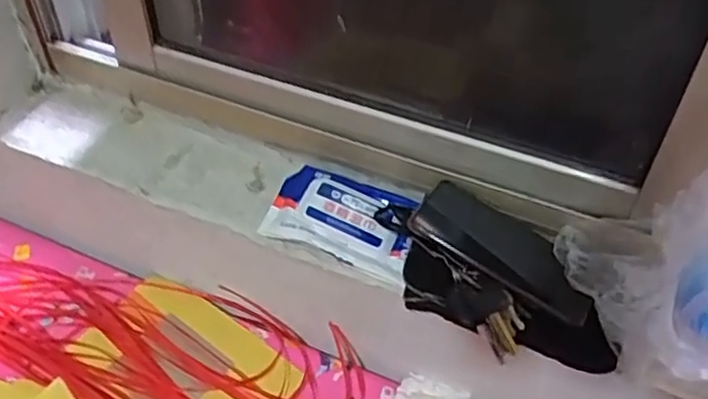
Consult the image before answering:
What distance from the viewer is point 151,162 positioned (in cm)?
74.2

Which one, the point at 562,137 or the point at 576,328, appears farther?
the point at 562,137

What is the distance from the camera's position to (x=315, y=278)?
0.674 meters

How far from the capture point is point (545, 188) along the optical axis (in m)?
0.610

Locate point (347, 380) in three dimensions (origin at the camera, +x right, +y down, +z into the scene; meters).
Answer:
(-0.006, 0.186, 0.702)

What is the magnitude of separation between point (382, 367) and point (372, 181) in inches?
7.83

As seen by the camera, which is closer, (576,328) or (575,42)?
(576,328)

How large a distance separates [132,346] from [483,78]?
0.835 metres

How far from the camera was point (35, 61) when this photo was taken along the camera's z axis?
81.3cm

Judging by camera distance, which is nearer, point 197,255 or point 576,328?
point 576,328

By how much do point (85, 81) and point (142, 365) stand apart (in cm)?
33.8

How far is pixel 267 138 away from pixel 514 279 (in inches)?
11.74

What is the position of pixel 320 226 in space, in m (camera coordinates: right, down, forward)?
(-0.032, 0.025, 0.648)

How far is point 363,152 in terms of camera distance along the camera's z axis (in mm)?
676

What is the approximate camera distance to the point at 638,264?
0.572m

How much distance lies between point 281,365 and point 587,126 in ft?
2.874

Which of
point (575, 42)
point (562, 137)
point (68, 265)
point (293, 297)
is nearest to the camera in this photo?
point (293, 297)

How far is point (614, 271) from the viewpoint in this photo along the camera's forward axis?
1.895 feet

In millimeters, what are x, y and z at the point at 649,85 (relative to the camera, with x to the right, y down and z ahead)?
(502, -194, 1159)

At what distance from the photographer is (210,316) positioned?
756 millimetres

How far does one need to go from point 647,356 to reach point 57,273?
0.633m

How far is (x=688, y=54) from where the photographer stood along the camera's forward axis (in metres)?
1.064

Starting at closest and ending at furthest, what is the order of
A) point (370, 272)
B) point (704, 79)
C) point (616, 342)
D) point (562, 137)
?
point (704, 79), point (616, 342), point (370, 272), point (562, 137)
